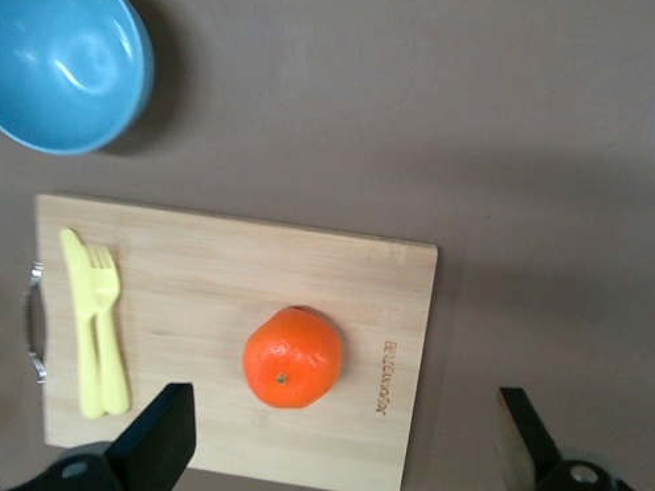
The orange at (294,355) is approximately 79 millimetres in width.
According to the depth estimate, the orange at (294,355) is 374 millimetres from the camera.
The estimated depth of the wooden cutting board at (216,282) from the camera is 423 millimetres.
